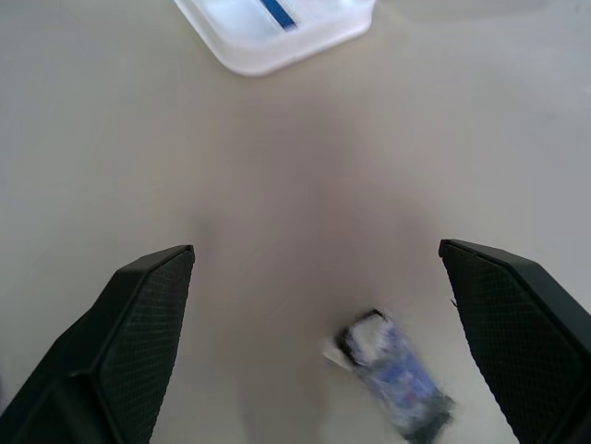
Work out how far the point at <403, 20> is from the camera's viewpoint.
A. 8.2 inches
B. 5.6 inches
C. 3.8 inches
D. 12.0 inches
A
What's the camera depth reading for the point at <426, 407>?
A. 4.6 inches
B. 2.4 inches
A
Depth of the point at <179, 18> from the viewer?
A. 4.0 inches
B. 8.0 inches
B
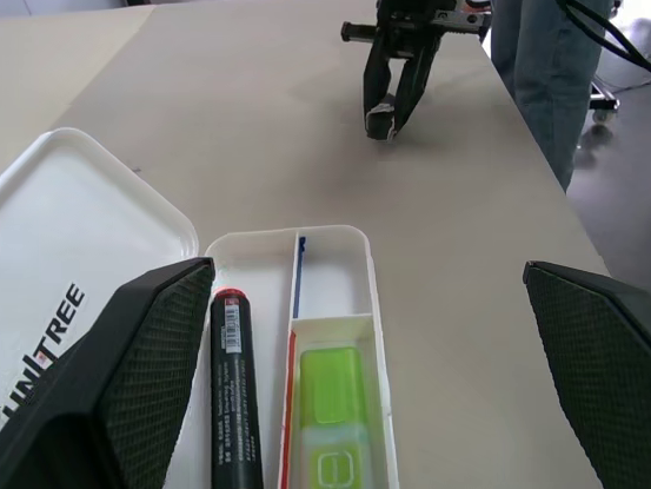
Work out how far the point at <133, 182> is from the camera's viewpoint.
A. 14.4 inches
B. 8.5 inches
B
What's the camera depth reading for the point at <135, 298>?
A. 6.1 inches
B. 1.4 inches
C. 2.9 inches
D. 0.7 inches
C
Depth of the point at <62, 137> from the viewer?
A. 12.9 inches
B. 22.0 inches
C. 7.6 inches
C
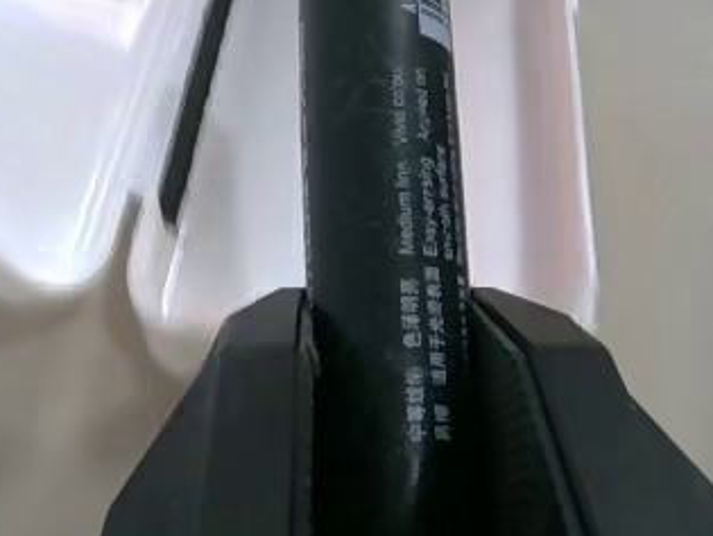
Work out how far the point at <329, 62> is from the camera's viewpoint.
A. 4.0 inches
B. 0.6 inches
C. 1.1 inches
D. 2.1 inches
A
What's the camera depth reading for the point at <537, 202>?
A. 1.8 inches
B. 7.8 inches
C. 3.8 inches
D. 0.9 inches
B
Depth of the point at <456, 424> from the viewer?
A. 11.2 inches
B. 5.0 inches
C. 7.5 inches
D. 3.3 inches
D
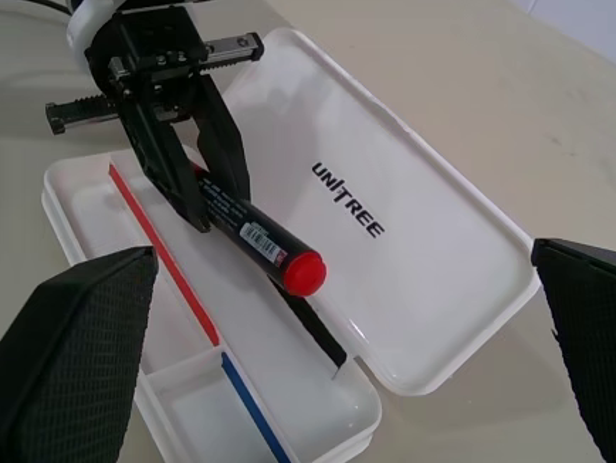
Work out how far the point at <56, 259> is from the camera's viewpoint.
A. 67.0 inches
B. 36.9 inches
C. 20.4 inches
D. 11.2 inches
D
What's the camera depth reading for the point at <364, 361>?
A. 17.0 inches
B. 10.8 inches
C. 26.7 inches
B
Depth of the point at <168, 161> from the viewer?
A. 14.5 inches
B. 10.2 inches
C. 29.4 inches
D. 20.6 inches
B
